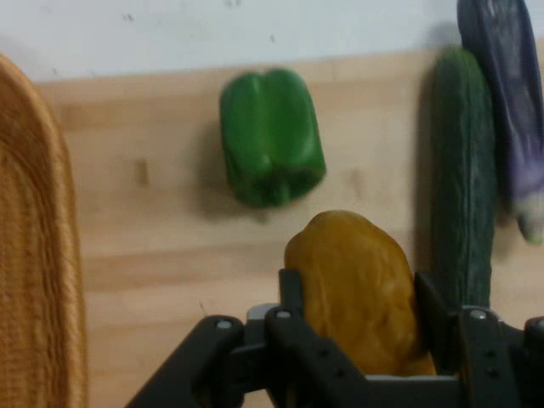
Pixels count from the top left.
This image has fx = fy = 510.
<question>Is the gap between the camera and pixel [179, 265] smaller than 170mm?</question>
<answer>No.</answer>
<question>What is the Euclidean distance between pixel [364, 99] and pixel [460, 113]? Reply in plain English.</question>
<answer>Measured point to point, pixel [364, 99] and pixel [460, 113] are 74mm apart.</answer>
<question>Which one is closer up, pixel [397, 297] or pixel [84, 286]? Reply in plain English.</question>
<answer>Comparing how far pixel [397, 297] and pixel [84, 286] are from the camera, the nearer is pixel [397, 297].</answer>
<question>Pixel [364, 99]: less than 300mm from camera?</question>
<answer>No.</answer>
<question>Please give distance of pixel [373, 182] from pixel [84, 286]. Reply in plain English.</question>
<answer>The real-world distance between pixel [373, 182] and pixel [84, 286] is approximately 211mm.</answer>
